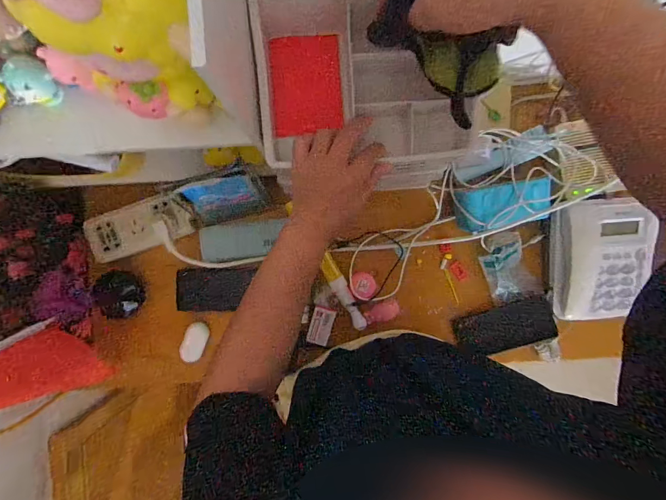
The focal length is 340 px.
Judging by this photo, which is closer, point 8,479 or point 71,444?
point 8,479

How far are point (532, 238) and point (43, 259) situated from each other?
82.8cm

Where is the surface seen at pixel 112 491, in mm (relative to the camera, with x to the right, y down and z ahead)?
(-450, 492, 692)

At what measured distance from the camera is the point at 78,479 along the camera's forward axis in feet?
2.11

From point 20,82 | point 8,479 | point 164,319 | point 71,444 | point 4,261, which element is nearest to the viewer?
point 20,82

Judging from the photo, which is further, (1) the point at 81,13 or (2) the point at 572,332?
(2) the point at 572,332

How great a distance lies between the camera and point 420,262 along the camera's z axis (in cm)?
61.4

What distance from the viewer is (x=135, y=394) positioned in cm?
76.2

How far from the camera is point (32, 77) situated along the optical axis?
0.33 m

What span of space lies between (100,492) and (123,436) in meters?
0.10

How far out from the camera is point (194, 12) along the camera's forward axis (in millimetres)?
203

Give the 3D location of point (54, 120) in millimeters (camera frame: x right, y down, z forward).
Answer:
(-321, -149, 391)

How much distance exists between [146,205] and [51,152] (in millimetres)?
178

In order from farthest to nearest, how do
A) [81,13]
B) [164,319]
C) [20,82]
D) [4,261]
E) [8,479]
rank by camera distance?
[164,319], [8,479], [4,261], [20,82], [81,13]

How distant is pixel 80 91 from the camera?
39.3cm

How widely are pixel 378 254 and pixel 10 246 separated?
1.802ft

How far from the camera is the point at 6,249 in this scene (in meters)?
0.47

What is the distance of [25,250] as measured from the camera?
49.8 centimetres

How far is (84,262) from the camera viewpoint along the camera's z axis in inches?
22.99

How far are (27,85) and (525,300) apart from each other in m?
0.74

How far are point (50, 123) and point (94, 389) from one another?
1.792ft

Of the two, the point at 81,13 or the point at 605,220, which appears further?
the point at 605,220

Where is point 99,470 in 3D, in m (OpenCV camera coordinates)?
(-0.467, 0.441, 0.679)
